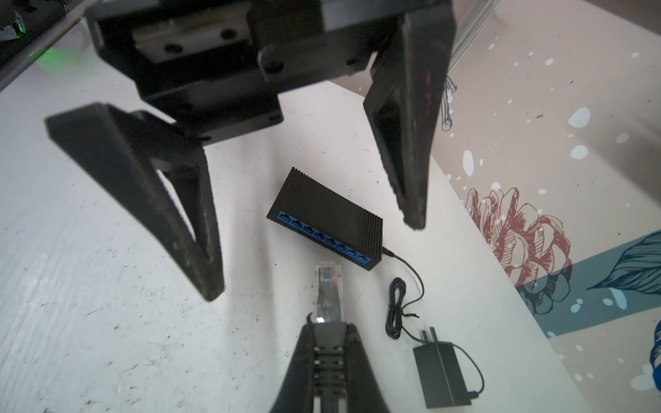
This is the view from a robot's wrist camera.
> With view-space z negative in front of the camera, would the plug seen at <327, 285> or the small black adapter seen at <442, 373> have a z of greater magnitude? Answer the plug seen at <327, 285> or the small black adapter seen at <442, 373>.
The small black adapter.
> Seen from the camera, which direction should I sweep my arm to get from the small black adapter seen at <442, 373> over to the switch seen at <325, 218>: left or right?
Left.
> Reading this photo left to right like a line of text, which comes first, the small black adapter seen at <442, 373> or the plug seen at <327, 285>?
The plug.
